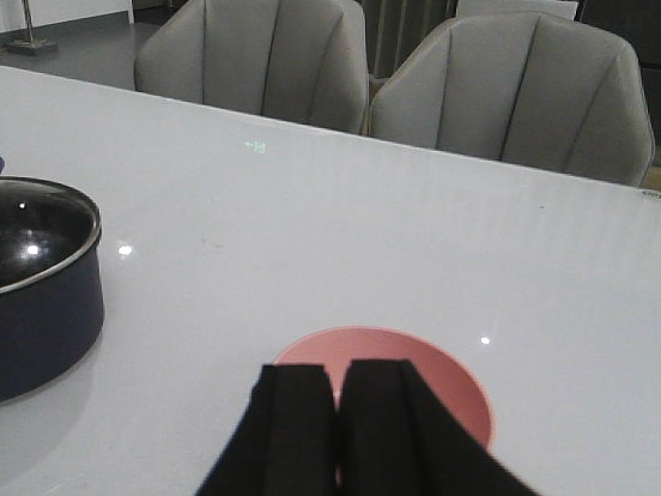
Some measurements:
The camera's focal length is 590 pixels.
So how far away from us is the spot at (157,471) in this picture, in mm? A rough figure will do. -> approx. 356 millimetres
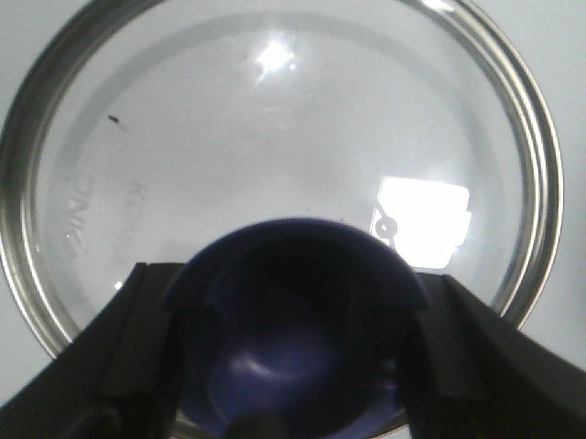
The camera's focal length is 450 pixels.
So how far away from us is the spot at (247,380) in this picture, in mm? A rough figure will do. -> approx. 100 millimetres
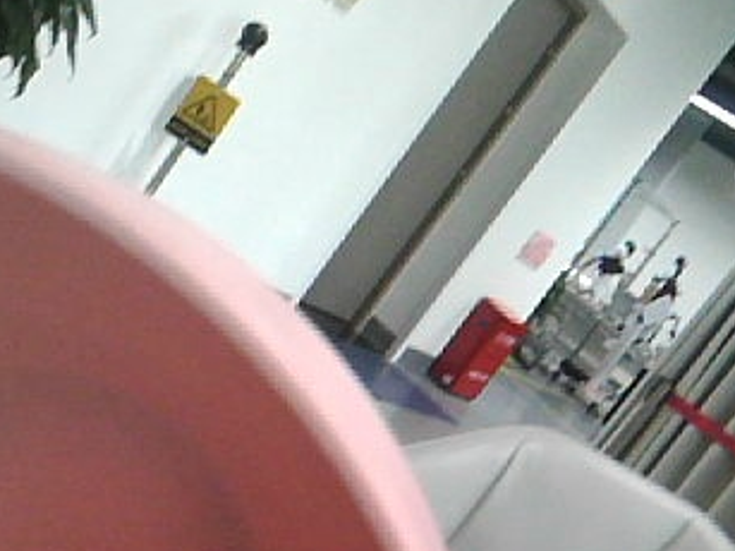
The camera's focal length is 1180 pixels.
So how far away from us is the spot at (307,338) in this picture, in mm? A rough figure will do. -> approx. 111 millimetres
